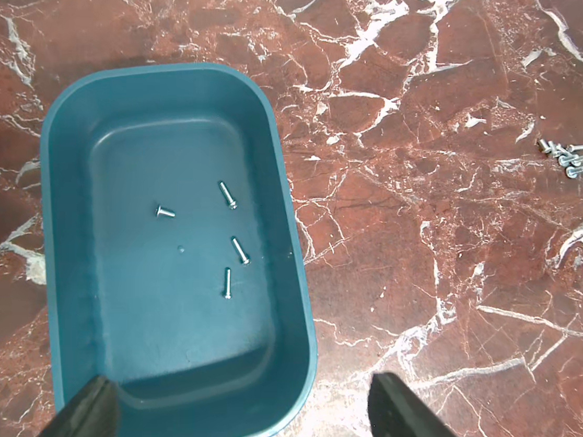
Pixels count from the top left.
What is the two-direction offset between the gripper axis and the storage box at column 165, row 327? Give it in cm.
6.1 centimetres to the left; 13.1 centimetres down.
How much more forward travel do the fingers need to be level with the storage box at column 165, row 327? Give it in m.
0.142 metres.
